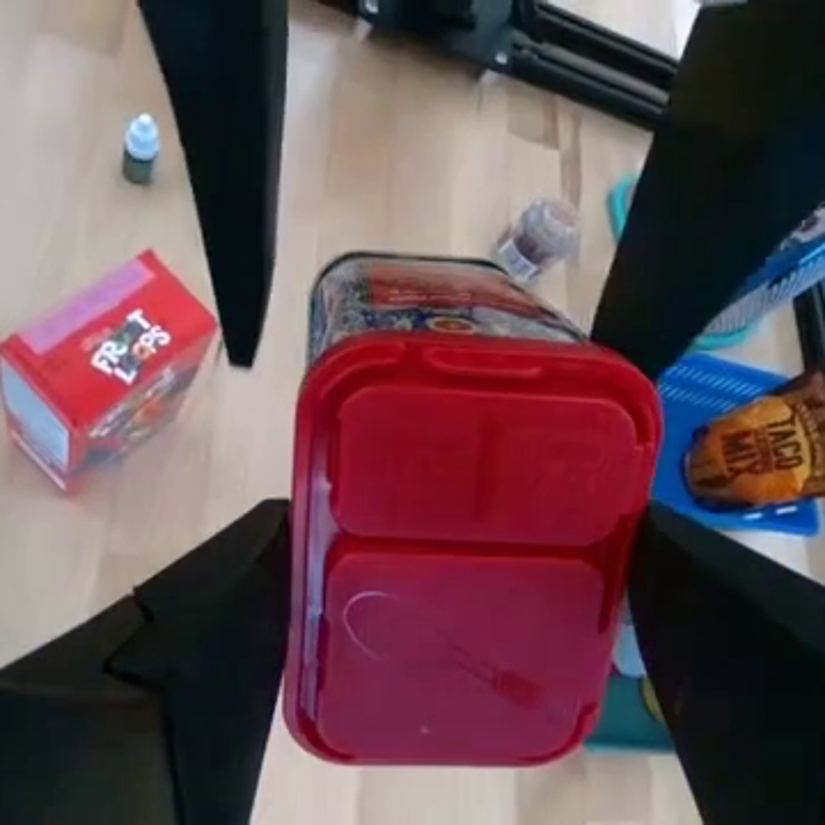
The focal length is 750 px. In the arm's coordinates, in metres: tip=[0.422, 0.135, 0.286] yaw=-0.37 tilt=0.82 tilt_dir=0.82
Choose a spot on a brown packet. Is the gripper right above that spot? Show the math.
Brown packet: at (778, 450)
Spot straight below the gripper: (468, 535)
Gap right in the image: about 0.338 m
Gap up in the image: about 0.129 m
Image right, in the arm's axes = (cos(yaw), sin(yaw)) = (cos(-0.37), sin(-0.37)) = (0.932, -0.362)
Image up, in the arm's axes = (-sin(yaw), cos(yaw)) = (0.362, 0.932)
Move = gap right * image right + gap up * image up = 0.338 * (0.932, -0.362) + 0.129 * (0.362, 0.932) = (0.362, -0.002) m
New position = tip + move = (0.422, 0.135) + (0.362, -0.002) = (0.784, 0.133) m
Distance to move = sqrt(0.362^2 + (-0.002)^2) = 0.362 m
Lined up (within 0.02 m)? 0.362 >= 0.02, so no
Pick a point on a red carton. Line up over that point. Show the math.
Red carton: at (95, 367)
Spot straight below the gripper: (468, 535)
Gap right in the image: about -0.063 m
Gap up in the image: about 0.093 m
Image right, in the arm's axes = (cos(yaw), sin(yaw)) = (cos(-0.37), sin(-0.37)) = (0.932, -0.362)
Image up, in the arm's axes = (-sin(yaw), cos(yaw)) = (0.362, 0.932)
Move = gap right * image right + gap up * image up = -0.063 * (0.932, -0.362) + 0.093 * (0.362, 0.932) = (-0.025, 0.109) m
New position = tip + move = (0.422, 0.135) + (-0.025, 0.109) = (0.397, 0.244) m
Distance to move = sqrt((-0.025)^2 + 0.109^2) = 0.112 m
Already lined up (within 0.02 m)? 0.112 >= 0.02, so no
